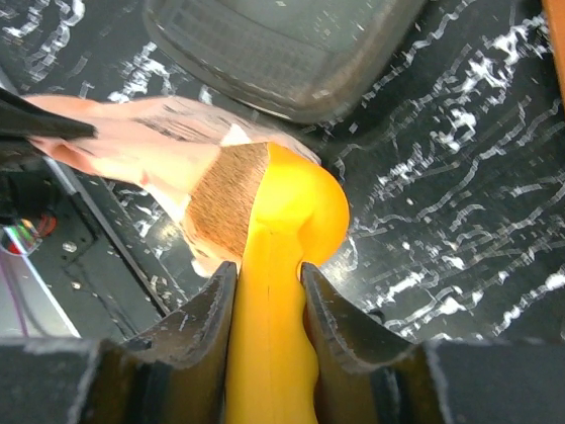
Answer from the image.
Q1. Camera-to-pixel (256, 89) range? Tell me briefly.
A1. It's roughly 0.384 m from the lens.

Q2. So how far away from us is pixel (325, 207) in this picture? Tell me briefly.
A2. It's about 0.182 m away.

Q3. I need to know which of pixel (50, 291) and pixel (405, 39) is farther from the camera. Tell me briefly.
A3. Pixel (50, 291), I'd say.

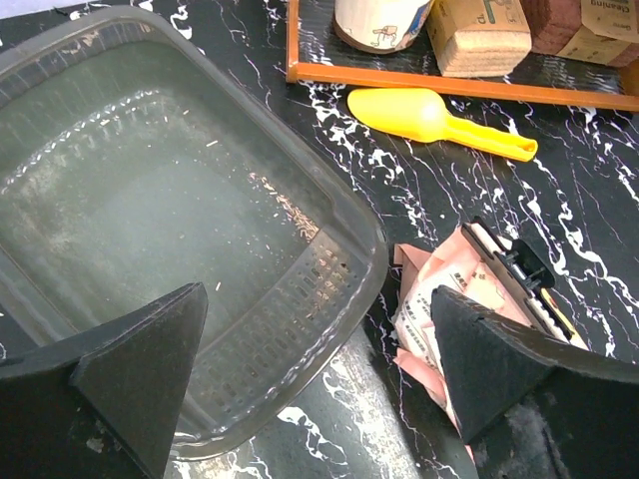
Q4. Camera-to-pixel (512, 362) range? Tell me briefly.
A4. It's roughly 0.086 m from the lens.

Q5. So how far away from us is pixel (319, 436) in this picture? Tell me briefly.
A5. It's about 0.358 m away.

Q6. I need to know which of pixel (344, 55) and pixel (287, 143) is farther from the camera. Tell me briefly.
A6. Pixel (344, 55), I'd say.

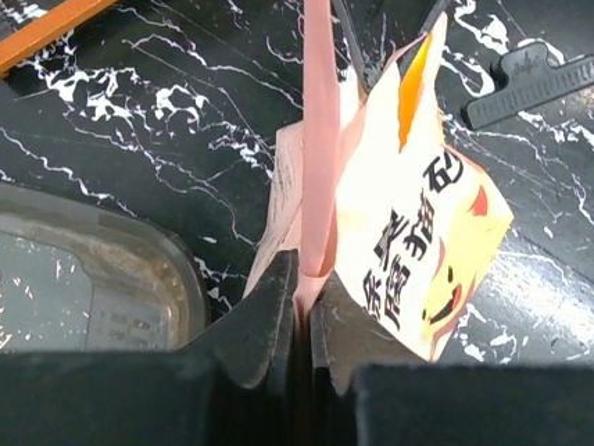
Q7. Camera-to-pixel (49, 259) range? Tell me briefly.
A7. It's roughly 0.414 m from the lens.

Q8. So how far away from us is pixel (50, 328) in this picture? Tell me briefly.
A8. It's about 0.409 m away.

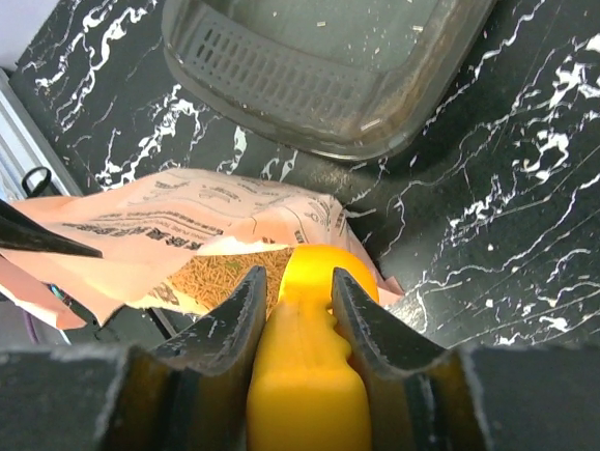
Q9. Camera-to-pixel (174, 332) range? Tell me briefly.
A9. It's roughly 0.478 m from the lens.

Q10. So how far away from us is pixel (91, 115) in this picture? Tell me briefly.
A10. It's about 0.506 m away.

